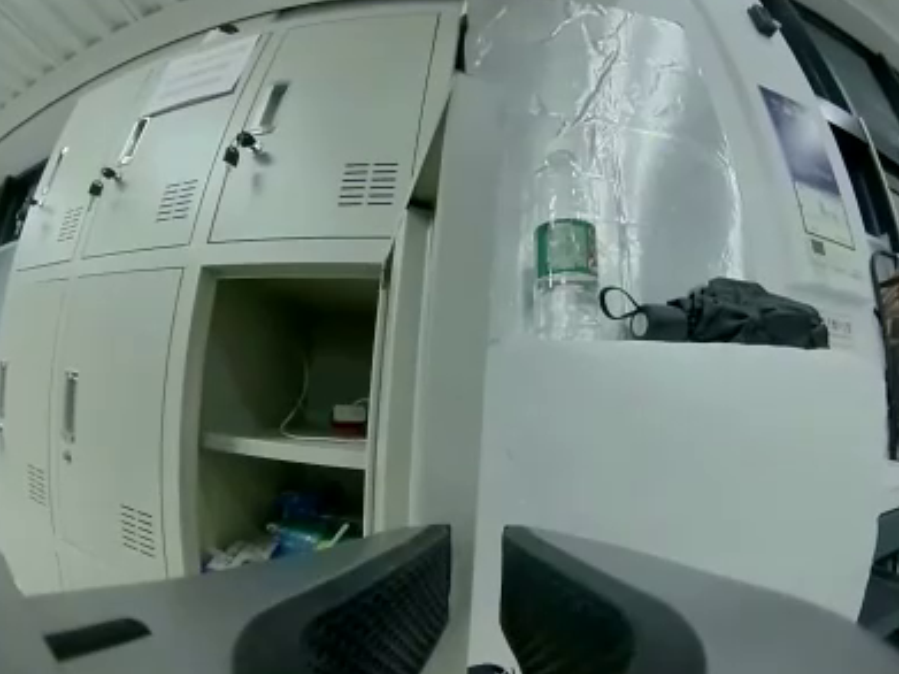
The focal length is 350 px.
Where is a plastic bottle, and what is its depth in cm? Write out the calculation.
Location: (564, 272)
Edge pixels: (532, 247), (596, 245)
Size in the image = sqrt((596 - 532)**2 + (247 - 245)**2) = 64 px
Actual size ~ 6.2 cm
Distance = focal length * actual size / size in the image = 350 * 6.2 / 64 = 33.9 cm
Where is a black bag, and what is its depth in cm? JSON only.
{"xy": [725, 316], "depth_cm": 31.2}
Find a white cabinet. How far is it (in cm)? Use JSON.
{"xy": [667, 472], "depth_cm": 26.7}
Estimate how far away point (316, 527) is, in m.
0.528
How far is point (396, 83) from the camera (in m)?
0.393
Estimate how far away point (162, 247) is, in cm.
36.3
